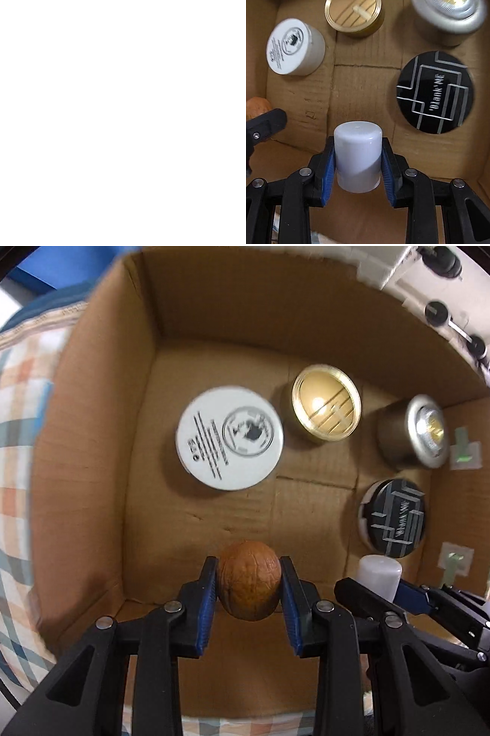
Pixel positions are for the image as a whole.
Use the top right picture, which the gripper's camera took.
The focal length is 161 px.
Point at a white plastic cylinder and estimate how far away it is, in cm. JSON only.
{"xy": [357, 158], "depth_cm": 9.0}
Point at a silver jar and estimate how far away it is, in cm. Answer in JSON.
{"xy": [449, 6], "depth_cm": 8.8}
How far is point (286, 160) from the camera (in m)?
0.173
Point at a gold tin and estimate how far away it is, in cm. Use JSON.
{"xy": [354, 6], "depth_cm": 14.1}
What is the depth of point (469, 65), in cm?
13.3
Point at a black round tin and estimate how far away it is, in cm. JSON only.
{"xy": [434, 92], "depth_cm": 12.3}
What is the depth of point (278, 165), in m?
0.158
